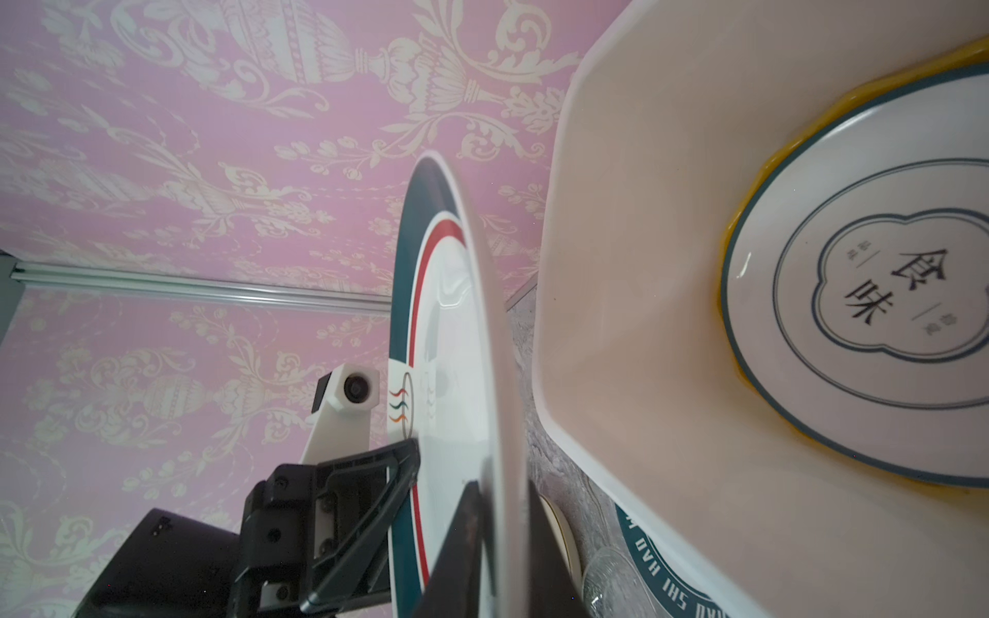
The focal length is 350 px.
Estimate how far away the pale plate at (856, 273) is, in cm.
17.9
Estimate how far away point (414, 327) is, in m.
0.190
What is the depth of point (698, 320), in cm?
28.0
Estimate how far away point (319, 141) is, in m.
0.402
